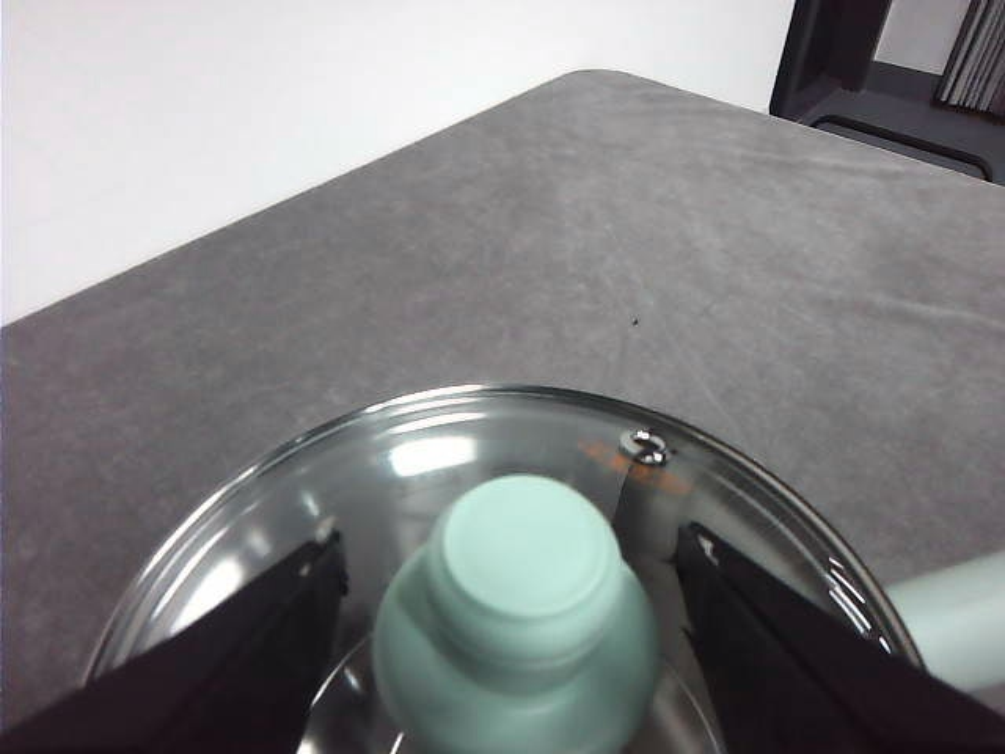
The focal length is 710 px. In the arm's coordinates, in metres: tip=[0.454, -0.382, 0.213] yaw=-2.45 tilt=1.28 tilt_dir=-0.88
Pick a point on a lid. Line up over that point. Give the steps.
Lid: at (382, 470)
Where the gripper would land: (520, 548)
Gap right in the image ≈ -0.034 m
Gap up in the image ≈ 0.049 m
Image right, in the arm's axes = (cos(yaw), sin(yaw)) = (cos(-2.45), sin(-2.45)) = (-0.770, -0.638)
Image up, in the arm's axes = (-sin(yaw), cos(yaw)) = (0.638, -0.770)
Move = gap right × image right + gap up × image up = -0.034 × (-0.770, -0.638) + 0.049 × (0.638, -0.770) = (0.057, -0.016) m
Target = tip + move = (0.454, -0.382) + (0.057, -0.016) = (0.511, -0.398) m
Distance to move = √(0.057² + (-0.016)²) = 0.059 m
Already lined up (within 0.02 m)? 0.059 ≥ 0.02, so no
